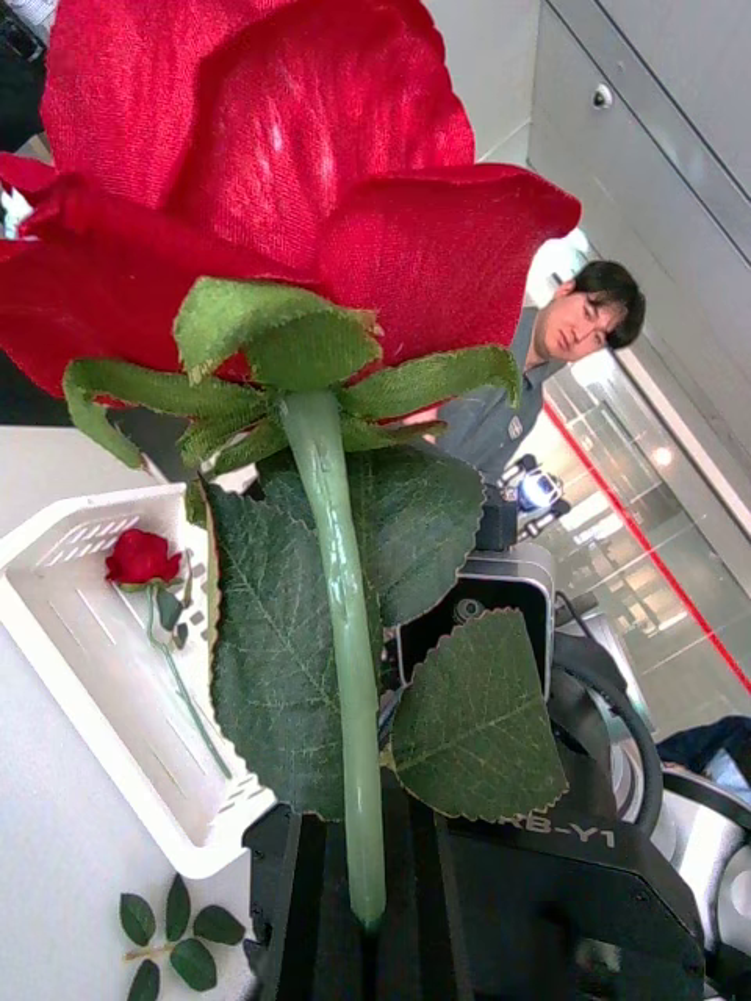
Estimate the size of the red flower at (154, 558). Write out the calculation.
Physical size: about 7.9 cm
Opposite edges: (112, 555), (179, 561)
Apparent size = sqrt((179 - 112)^2 + (561 - 555)^2) = 67 px
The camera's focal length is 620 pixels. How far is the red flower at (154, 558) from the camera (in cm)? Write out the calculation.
Distance = focal length * physical size / apparent size = 620 * 7.9 / 67 = 73.1 cm
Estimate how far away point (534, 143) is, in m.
4.29
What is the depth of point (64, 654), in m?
0.61
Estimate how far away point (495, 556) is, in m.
0.17
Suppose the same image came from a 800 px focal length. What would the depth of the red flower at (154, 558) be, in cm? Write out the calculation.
Distance = focal length * physical size / apparent size = 800 * 7.9 / 67 = 94.3 cm
